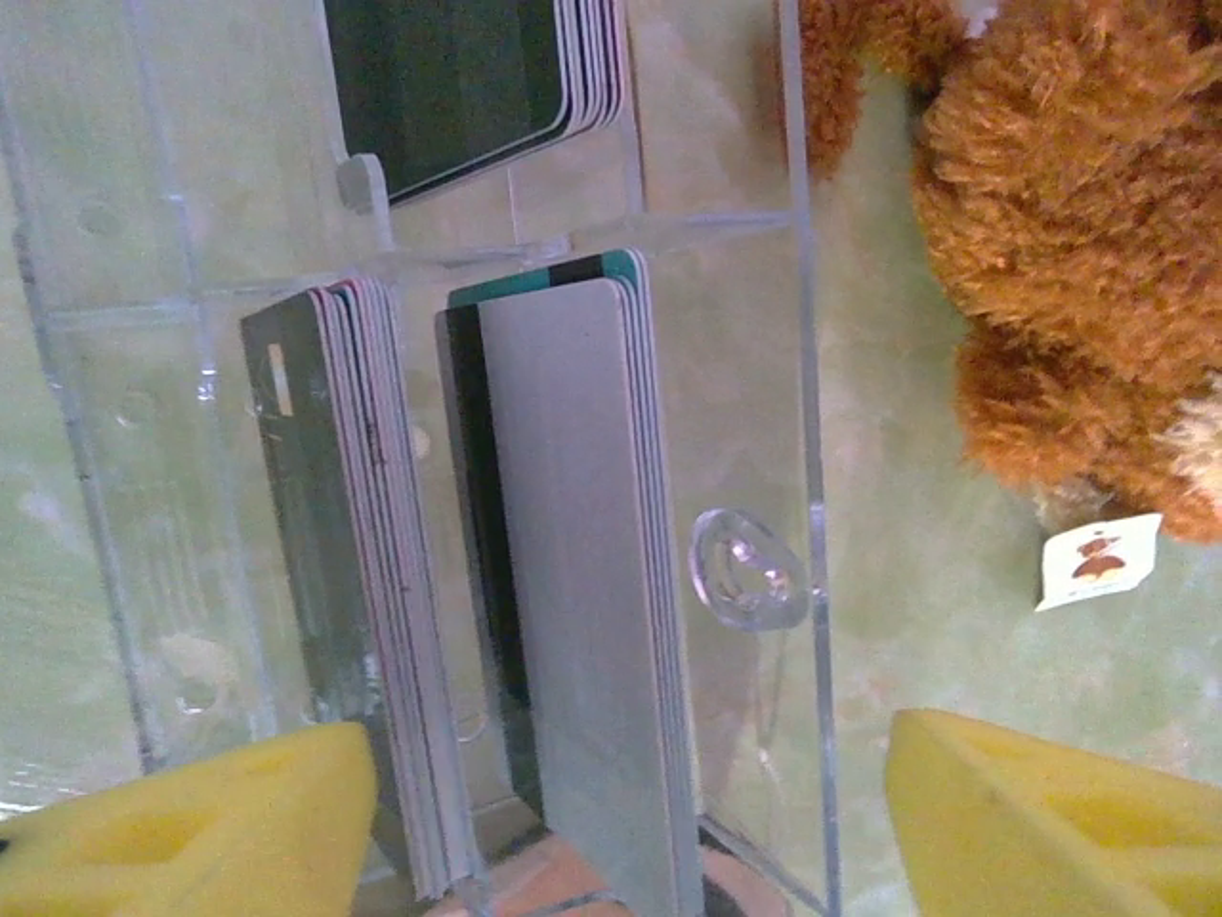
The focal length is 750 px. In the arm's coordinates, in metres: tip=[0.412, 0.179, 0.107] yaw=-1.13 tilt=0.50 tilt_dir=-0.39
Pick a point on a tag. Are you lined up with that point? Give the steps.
Tag: at (1100, 558)
Going straight down, the gripper lands at: (630, 751)
Offset right in the picture ≈ 0.190 m
Offset up in the picture ≈ -0.014 m, after correcting for the viewing angle (in raw pixels, the point is above the landing spot)
Picture right, in the arm's axes = (cos(yaw), sin(yaw)) = (cos(-1.13), sin(-1.13)) = (0.427, -0.904)
Picture up, in the arm's axes = (-sin(yaw), cos(yaw)) = (0.904, 0.427)
Move = offset right × picture right + offset up × picture up = 0.190 × (0.427, -0.904) + (-0.014) × (0.904, 0.427) = (0.068, -0.178) m
Goal = tip + move = (0.412, 0.179) + (0.068, -0.178) = (0.480, 0.001) m
Distance to move = √(0.068² + (-0.178)²) = 0.191 m
Lined up (within 0.02 m)? 0.191 ≥ 0.02, so no
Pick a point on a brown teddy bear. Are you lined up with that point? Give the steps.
Brown teddy bear: at (1066, 170)
Going straight down, the gripper lands at: (630, 751)
Offset right in the picture ≈ 0.113 m
Offset up in the picture ≈ 0.086 m
Picture right, in the arm's axes = (cos(yaw), sin(yaw)) = (cos(-1.13), sin(-1.13)) = (0.427, -0.904)
Picture up, in the arm's axes = (-sin(yaw), cos(yaw)) = (0.904, 0.427)
Move = offset right × picture right + offset up × picture up = 0.113 × (0.427, -0.904) + 0.086 × (0.904, 0.427) = (0.126, -0.065) m
Goal = tip + move = (0.412, 0.179) + (0.126, -0.065) = (0.538, 0.114) m
Distance to move = √(0.126² + (-0.065)²) = 0.142 m
Lined up (within 0.02 m)? 0.142 ≥ 0.02, so no
